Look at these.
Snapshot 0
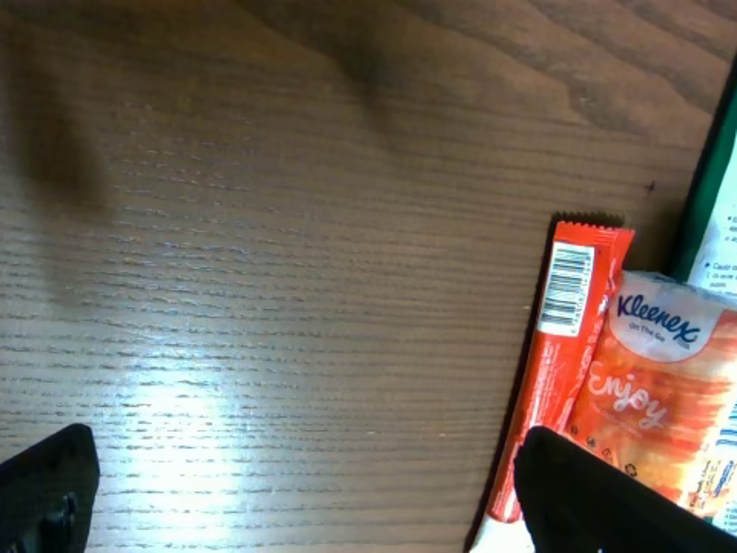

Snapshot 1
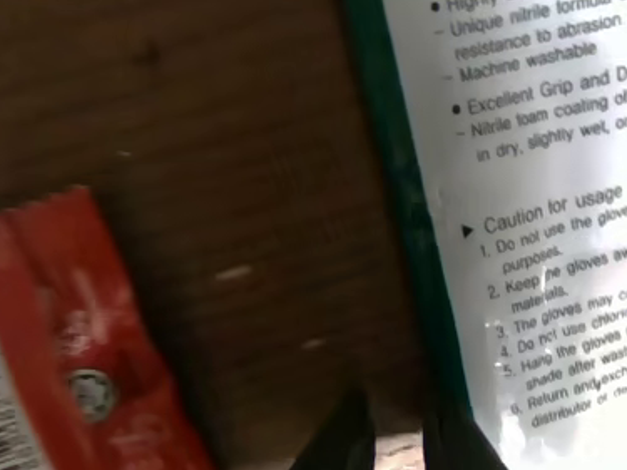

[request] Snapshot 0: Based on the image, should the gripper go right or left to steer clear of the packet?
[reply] left
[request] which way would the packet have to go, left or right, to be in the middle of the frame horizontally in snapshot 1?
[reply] right
